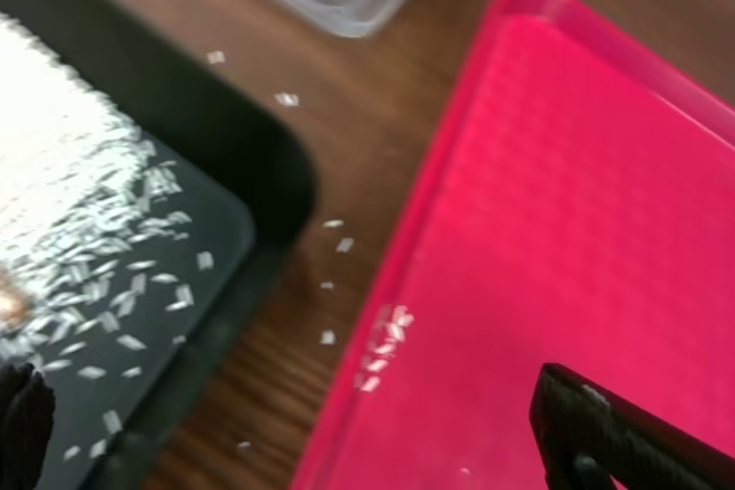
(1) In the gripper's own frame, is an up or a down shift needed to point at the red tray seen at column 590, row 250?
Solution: down
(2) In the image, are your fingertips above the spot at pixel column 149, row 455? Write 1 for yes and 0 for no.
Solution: 1
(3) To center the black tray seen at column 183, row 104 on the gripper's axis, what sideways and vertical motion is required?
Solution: left: 4.3 cm; up: 2.3 cm
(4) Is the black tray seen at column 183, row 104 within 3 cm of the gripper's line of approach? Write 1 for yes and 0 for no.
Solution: 0
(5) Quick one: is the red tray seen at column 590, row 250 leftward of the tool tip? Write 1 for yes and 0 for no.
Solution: 0
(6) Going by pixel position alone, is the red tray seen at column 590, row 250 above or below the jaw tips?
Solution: above
